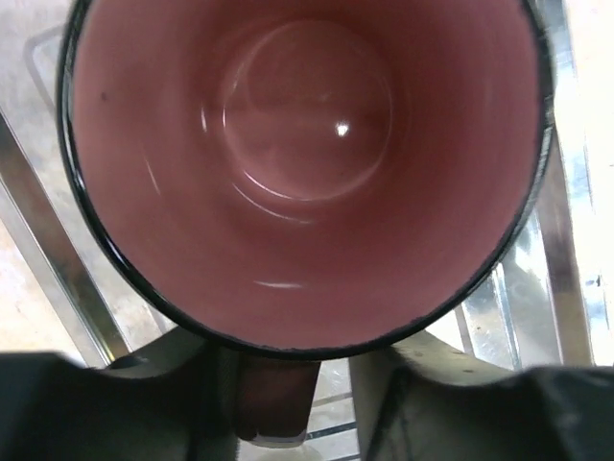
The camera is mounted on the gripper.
Looking at this photo, what's the depth of pixel <272, 421> (centimeters)? Digits only. Answer: 9.7
Estimate the real-world distance between pixel <317, 76> and pixel <296, 102>. I need it in centimeters. Digits only. Answer: 1.1
Not the pixel distance, the real one: how far is pixel <574, 244> from pixel <561, 24> (centimeters)? Digits only. Answer: 9.9
In terms of distance from the camera, does pixel <317, 76> exceed pixel <76, 67>? Answer: yes
Could you work out the distance between pixel <76, 67> and pixel <272, 421> (centimeters)? Digits only. Answer: 8.3
How far does the camera sit from pixel <561, 24> (centimeters)? Digits only. Answer: 17.1
How far from the camera would you say pixel <296, 102> is (centimeters)? Digits only. Answer: 13.8
